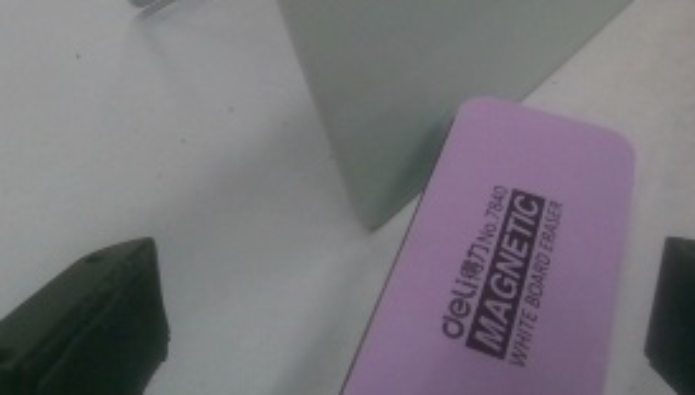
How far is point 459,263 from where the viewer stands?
0.430 feet

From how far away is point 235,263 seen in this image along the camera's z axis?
0.16m

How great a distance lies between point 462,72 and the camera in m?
0.17

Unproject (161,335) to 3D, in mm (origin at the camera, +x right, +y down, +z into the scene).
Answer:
(-30, 22, 89)

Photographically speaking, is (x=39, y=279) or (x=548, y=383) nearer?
(x=548, y=383)

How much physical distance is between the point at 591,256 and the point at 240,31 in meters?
0.16

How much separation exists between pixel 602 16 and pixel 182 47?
167 millimetres

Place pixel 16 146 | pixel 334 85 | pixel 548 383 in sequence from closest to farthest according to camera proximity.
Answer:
pixel 548 383 → pixel 334 85 → pixel 16 146

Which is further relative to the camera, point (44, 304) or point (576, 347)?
point (576, 347)

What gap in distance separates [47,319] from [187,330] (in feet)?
0.28

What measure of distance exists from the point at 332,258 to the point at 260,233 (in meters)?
0.02

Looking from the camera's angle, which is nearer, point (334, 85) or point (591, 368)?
point (591, 368)

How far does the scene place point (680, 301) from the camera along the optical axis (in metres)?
0.09

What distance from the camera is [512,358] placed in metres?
0.12

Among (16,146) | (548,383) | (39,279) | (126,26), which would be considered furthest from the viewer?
(126,26)

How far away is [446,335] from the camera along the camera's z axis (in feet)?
0.39

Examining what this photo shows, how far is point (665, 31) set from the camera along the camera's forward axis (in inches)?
8.89

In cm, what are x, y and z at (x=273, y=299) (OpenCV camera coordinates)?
(-2.1, 2.9, 15.5)

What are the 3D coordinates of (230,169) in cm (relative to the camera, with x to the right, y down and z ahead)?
(-3.9, -0.9, 18.4)

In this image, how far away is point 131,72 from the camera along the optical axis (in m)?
0.21

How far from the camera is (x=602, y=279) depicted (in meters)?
0.13

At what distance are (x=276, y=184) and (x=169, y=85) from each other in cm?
6.3

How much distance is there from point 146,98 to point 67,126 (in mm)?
29
